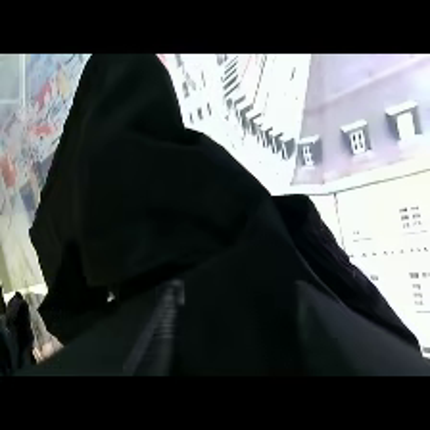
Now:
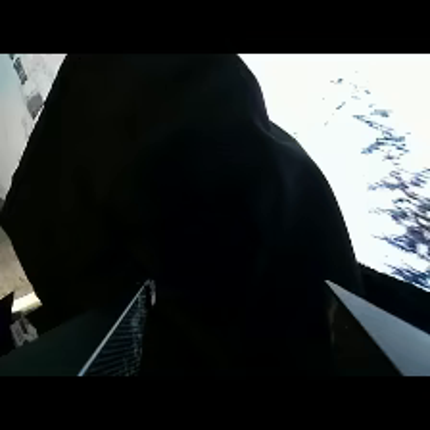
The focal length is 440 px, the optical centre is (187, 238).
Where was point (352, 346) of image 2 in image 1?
on the gripper
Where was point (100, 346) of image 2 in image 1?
on the gripper
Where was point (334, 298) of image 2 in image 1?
on the gripper
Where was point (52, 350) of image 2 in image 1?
on the gripper
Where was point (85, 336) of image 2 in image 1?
on the gripper
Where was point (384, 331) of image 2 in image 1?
on the gripper
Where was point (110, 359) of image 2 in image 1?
on the gripper
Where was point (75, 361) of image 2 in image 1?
on the gripper
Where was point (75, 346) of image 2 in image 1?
on the gripper
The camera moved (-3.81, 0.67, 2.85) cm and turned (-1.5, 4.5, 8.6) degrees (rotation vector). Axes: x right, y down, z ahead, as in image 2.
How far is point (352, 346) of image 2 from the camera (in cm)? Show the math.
Same point in image 1: it moves with the camera, so can't triangulate
Depth ≈ 13.6 cm
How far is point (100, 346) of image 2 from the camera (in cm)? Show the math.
Same point in image 1: it moves with the camera, so can't triangulate
Depth ≈ 11.9 cm
